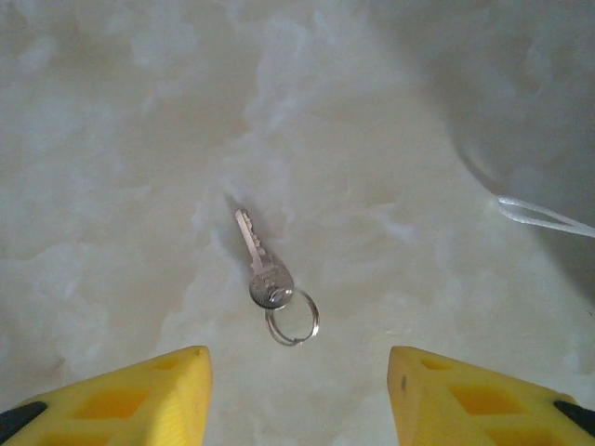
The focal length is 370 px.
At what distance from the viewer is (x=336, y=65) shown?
0.454ft

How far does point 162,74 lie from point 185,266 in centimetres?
7.7

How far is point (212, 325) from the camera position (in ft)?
0.458

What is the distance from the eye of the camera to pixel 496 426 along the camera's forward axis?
0.059 meters

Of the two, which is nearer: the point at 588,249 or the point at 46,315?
the point at 588,249

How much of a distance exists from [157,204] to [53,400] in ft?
0.290

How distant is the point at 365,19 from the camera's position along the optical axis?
0.452 feet

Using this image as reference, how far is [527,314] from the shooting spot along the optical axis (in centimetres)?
12.8

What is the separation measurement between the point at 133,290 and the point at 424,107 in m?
0.132

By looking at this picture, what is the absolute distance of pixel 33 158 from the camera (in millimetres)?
150

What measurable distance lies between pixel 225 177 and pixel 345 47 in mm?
67

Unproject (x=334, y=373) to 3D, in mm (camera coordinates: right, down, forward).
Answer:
(13, 54, 134)

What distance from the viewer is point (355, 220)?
0.444 ft

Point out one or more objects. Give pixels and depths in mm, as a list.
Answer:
- key [257,255]: 139 mm

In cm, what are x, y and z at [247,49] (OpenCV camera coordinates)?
(-2.0, -6.9, 14.2)

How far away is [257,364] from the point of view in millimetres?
137
